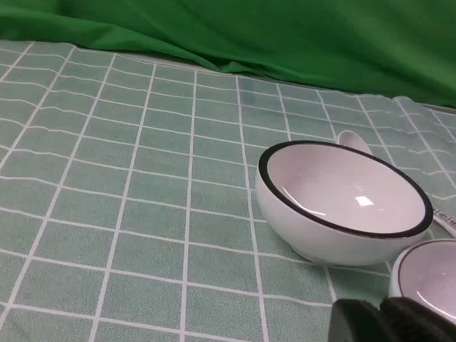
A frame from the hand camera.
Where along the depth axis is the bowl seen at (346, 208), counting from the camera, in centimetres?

approx. 37.5 centimetres

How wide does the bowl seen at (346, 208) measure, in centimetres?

approx. 10.7 centimetres

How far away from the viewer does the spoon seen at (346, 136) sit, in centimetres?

approx. 46.6 centimetres

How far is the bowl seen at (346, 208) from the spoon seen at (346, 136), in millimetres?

approx. 115 millimetres

